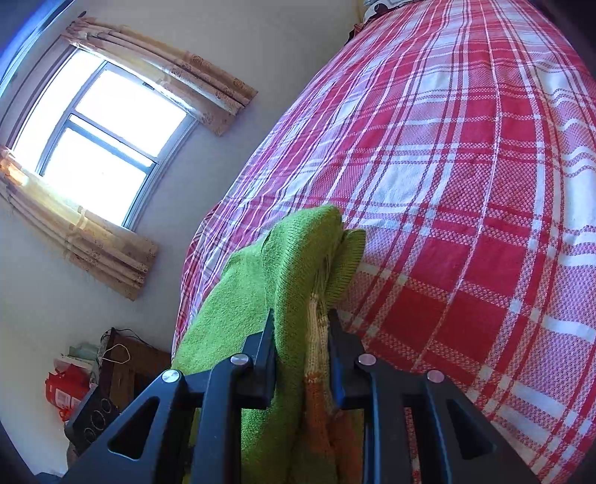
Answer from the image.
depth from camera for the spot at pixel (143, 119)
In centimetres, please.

About 101 cm from the camera.

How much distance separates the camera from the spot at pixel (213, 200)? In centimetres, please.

It's about 132 cm away.

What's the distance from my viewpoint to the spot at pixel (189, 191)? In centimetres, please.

124 cm.

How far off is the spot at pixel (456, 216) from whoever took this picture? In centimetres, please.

It's roughly 11 cm from the lens.

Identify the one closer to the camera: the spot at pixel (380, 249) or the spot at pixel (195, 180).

The spot at pixel (380, 249) is nearer the lens.

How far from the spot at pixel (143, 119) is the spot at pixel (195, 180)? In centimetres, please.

59 cm or so.

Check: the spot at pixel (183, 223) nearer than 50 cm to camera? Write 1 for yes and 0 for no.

0

